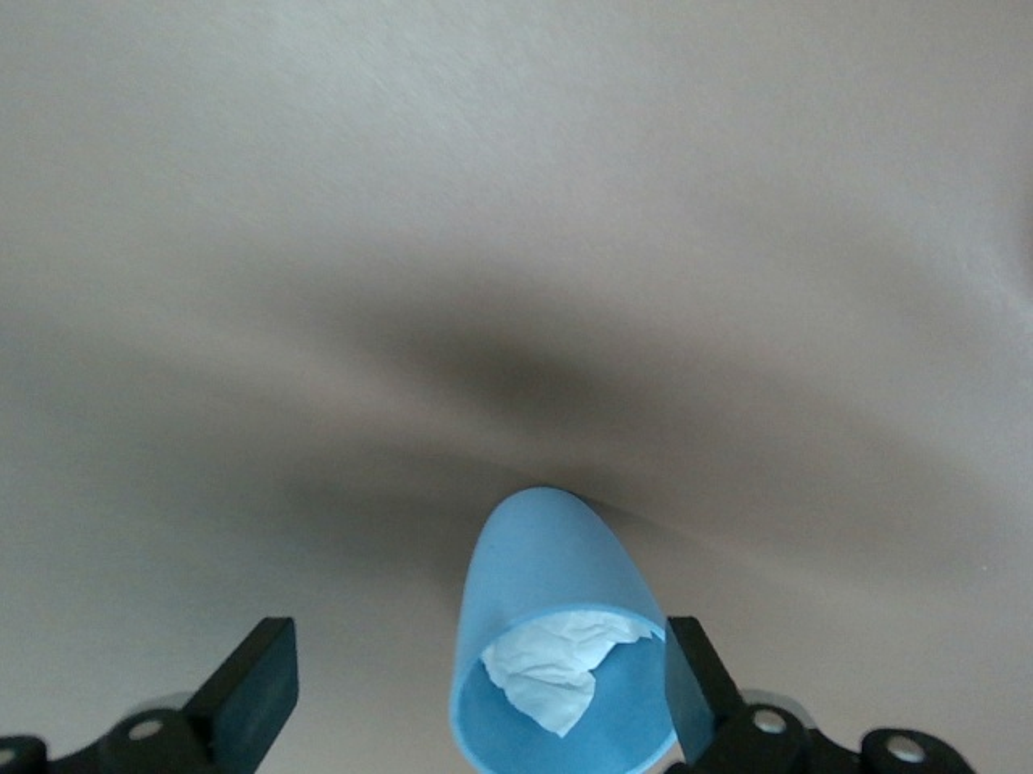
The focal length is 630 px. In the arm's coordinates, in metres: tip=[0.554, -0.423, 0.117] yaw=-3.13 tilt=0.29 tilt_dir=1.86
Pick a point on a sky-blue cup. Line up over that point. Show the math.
Sky-blue cup: at (546, 555)
Where the gripper would land: (475, 435)
Error right in the image ≈ 0.024 m
Error up in the image ≈ -0.015 m
Image right, in the arm's axes = (cos(yaw), sin(yaw)) = (cos(-3.13), sin(-3.13)) = (-1.000, -0.012)
Image up, in the arm's axes = (-sin(yaw), cos(yaw)) = (0.012, -1.000)
Move = error right × image right + error up × image up = 0.024 × (-1.000, -0.012) + (-0.015) × (0.012, -1.000) = (-0.024, 0.015) m
Target = tip + move = (0.554, -0.423) + (-0.024, 0.015) = (0.530, -0.408) m
Length of the move = √((-0.024)² + 0.015²) = 0.028 m
Lined up already (within 0.02 m)? 0.028 ≥ 0.02, so no
